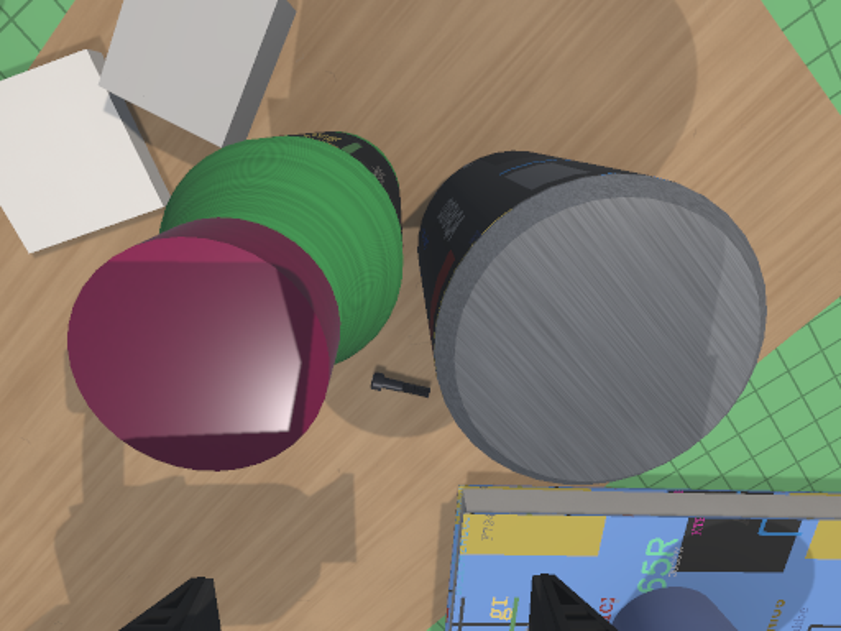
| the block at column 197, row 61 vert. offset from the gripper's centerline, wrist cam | Up: 0.12 meters |
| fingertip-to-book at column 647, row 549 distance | 0.18 meters |
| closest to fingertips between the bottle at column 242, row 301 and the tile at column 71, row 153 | The bottle |
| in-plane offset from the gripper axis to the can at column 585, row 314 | Right: 0.04 meters / up: 0.06 meters |
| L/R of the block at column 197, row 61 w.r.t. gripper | Left |
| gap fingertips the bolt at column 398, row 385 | 0.12 meters |
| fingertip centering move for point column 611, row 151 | Right: 0.09 meters / up: 0.09 meters |
